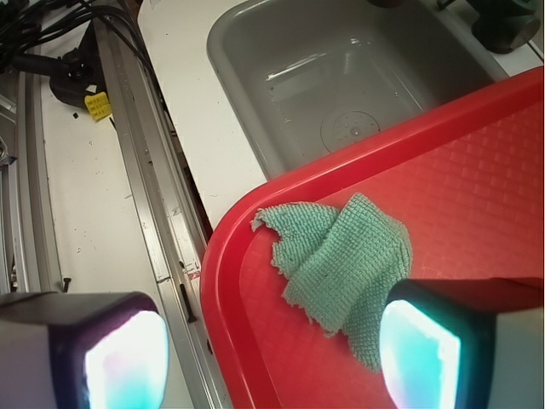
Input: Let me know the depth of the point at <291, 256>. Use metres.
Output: The camera sees the point at <291, 256> at a depth of 0.194 m.
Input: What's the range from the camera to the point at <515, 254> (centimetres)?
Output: The point at <515, 254> lies at roughly 18.3 cm from the camera.
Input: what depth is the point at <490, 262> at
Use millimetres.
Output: From the viewpoint of this photo, the point at <490, 262> is 184 mm away.
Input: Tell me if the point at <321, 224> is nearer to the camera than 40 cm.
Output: Yes
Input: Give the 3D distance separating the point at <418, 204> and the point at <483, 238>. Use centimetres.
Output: From the point at <418, 204> to the point at <483, 238> it is 5.1 cm.
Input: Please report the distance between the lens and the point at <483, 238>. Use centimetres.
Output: The distance between the lens and the point at <483, 238> is 18.9 cm.
